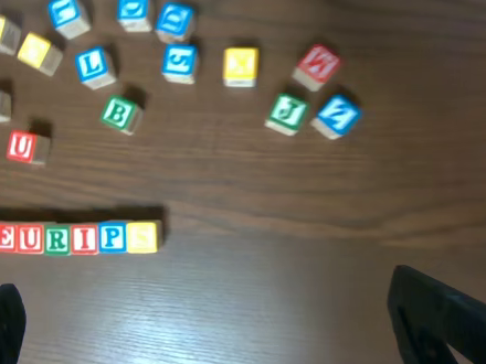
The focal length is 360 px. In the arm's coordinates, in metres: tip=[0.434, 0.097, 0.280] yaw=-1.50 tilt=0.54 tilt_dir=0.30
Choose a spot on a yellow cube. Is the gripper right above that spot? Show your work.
Yellow cube: at (144, 231)
Spot straight below the gripper: (232, 232)
Offset right in the picture ≈ -0.087 m
Offset up in the picture ≈ 0.002 m
Picture right, in the arm's axes = (cos(yaw), sin(yaw)) = (cos(-1.50), sin(-1.50)) = (0.071, -0.997)
Picture up, in the arm's axes = (-sin(yaw), cos(yaw)) = (0.997, 0.071)
Move = offset right * picture right + offset up * picture up = -0.087 * (0.071, -0.997) + 0.002 * (0.997, 0.071) = (-0.004, 0.087) m
Goal = tip + move = (0.434, 0.097) + (-0.004, 0.087) = (0.430, 0.184) m
Length of the move = sqrt((-0.004)^2 + 0.087^2) = 0.087 m
Lined up (within 0.02 m)? 0.087 >= 0.02, so no
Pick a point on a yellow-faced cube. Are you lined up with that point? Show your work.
Yellow-faced cube: at (241, 56)
Spot straight below the gripper: (232, 232)
Offset right in the picture ≈ 0.011 m
Offset up in the picture ≈ 0.175 m
Picture right, in the arm's axes = (cos(yaw), sin(yaw)) = (cos(-1.50), sin(-1.50)) = (0.071, -0.997)
Picture up, in the arm's axes = (-sin(yaw), cos(yaw)) = (0.997, 0.071)
Move = offset right * picture right + offset up * picture up = 0.011 * (0.071, -0.997) + 0.175 * (0.997, 0.071) = (0.175, 0.001) m
Goal = tip + move = (0.434, 0.097) + (0.175, 0.001) = (0.609, 0.098) m
Length of the move = sqrt(0.175^2 + 0.001^2) = 0.175 m
Lined up (within 0.02 m)? 0.175 >= 0.02, so no
